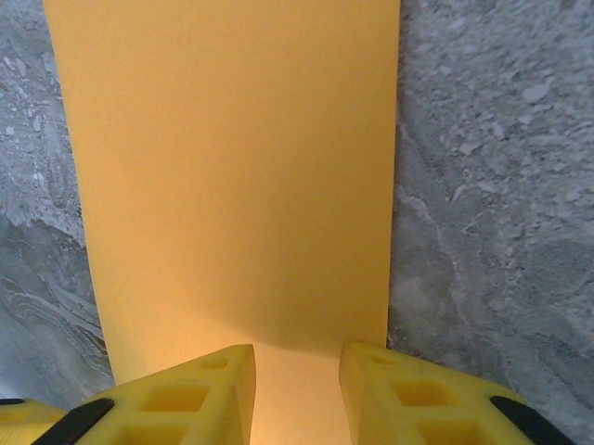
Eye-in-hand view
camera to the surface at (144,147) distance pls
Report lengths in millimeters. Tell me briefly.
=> Somewhere near 100 millimeters.
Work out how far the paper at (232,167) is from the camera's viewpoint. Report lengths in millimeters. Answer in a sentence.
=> I'd say 90 millimeters.
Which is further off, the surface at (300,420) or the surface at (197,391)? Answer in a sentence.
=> The surface at (300,420) is deeper.
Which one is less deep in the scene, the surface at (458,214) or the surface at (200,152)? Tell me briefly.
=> the surface at (458,214)
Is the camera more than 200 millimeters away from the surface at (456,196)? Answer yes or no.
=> No.
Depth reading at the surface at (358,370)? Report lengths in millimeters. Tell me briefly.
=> 77 millimeters or so.
